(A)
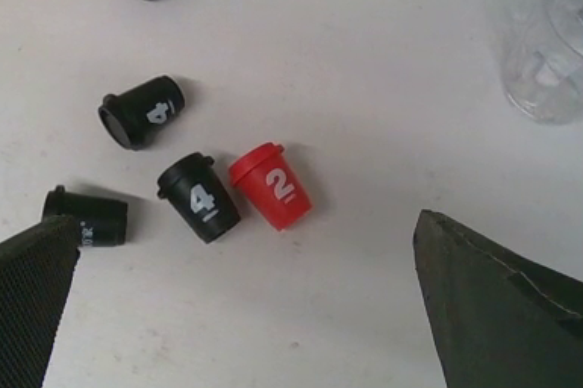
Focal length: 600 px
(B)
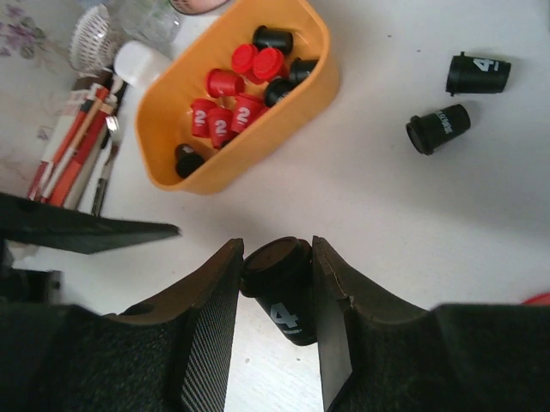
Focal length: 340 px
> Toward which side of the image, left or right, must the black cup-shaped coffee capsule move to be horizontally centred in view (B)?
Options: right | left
left
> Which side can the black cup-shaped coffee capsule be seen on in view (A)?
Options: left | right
left
